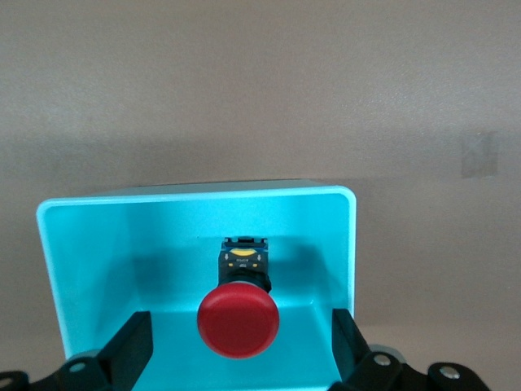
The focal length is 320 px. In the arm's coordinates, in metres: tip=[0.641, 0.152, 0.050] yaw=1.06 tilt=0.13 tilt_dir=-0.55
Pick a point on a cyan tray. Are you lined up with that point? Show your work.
Cyan tray: at (195, 212)
Where the gripper would land: (243, 318)
Error right in the image ≈ -0.034 m
Error up in the image ≈ 0.043 m
Image right, in the arm's axes = (cos(yaw), sin(yaw)) = (cos(1.06), sin(1.06)) = (0.489, 0.872)
Image up, in the arm's axes = (-sin(yaw), cos(yaw)) = (-0.872, 0.489)
Move = error right * image right + error up * image up = -0.034 * (0.489, 0.872) + 0.043 * (-0.872, 0.489) = (-0.054, -0.009) m
Goal = tip + move = (0.641, 0.152) + (-0.054, -0.009) = (0.587, 0.143) m
Length of the move = sqrt((-0.054)^2 + (-0.009)^2) = 0.055 m
Lined up (within 0.02 m)? 0.055 >= 0.02, so no
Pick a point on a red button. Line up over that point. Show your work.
Red button: at (238, 318)
Where the gripper would land: (243, 318)
Error right in the image ≈ -0.001 m
Error up in the image ≈ 0.013 m
Image right, in the arm's axes = (cos(yaw), sin(yaw)) = (cos(1.06), sin(1.06)) = (0.489, 0.872)
Image up, in the arm's axes = (-sin(yaw), cos(yaw)) = (-0.872, 0.489)
Move = error right * image right + error up * image up = -0.001 * (0.489, 0.872) + 0.013 * (-0.872, 0.489) = (-0.012, 0.005) m
Goal = tip + move = (0.641, 0.152) + (-0.012, 0.005) = (0.629, 0.157) m
Length of the move = sqrt((-0.012)^2 + 0.005^2) = 0.013 m
Lined up before the move (within 0.02 m)? 0.013 < 0.02, so yes
